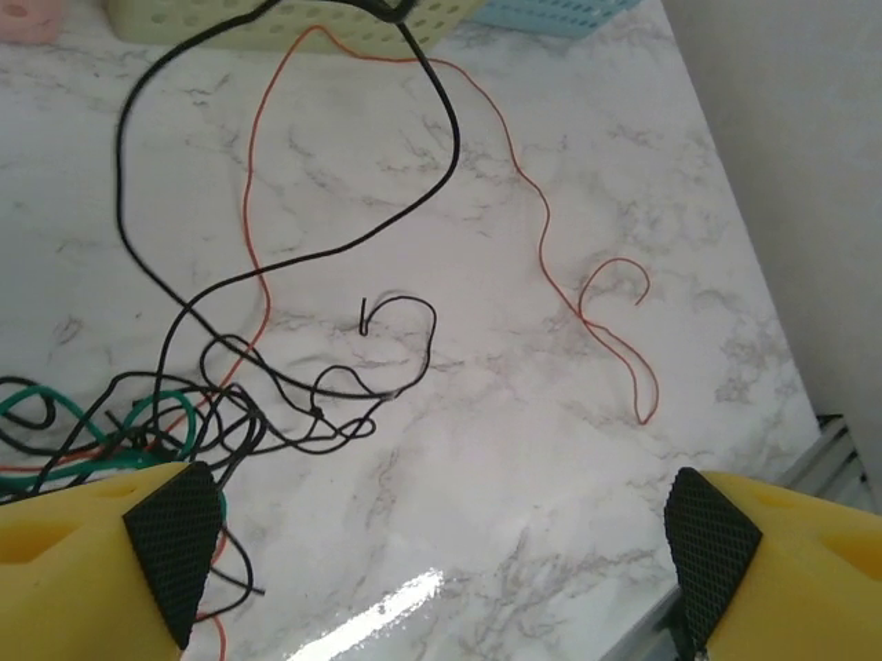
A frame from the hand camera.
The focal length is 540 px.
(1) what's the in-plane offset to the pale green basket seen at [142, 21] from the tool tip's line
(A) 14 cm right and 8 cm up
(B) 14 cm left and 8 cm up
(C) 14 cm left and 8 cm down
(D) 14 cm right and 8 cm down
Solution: (B)
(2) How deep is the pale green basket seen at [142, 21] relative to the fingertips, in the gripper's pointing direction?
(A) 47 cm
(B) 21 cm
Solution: (B)
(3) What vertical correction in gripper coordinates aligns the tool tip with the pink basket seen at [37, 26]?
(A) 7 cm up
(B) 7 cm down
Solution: (A)
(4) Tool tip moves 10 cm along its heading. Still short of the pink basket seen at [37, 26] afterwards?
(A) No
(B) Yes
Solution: (B)
